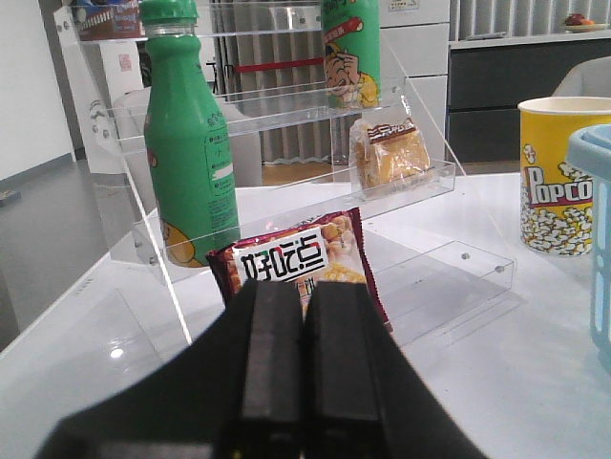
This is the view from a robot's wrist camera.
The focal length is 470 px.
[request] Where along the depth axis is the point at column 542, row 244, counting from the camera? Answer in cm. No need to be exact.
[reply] The point at column 542, row 244 sits about 58cm away.
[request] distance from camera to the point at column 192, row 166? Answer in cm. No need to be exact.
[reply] Roughly 36cm.
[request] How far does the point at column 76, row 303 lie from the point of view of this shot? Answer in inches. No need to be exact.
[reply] About 22in.
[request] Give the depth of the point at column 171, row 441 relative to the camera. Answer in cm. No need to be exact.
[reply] Roughly 6cm.
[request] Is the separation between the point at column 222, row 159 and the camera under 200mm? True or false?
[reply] False.
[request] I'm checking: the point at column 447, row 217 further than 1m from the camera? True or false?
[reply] False.
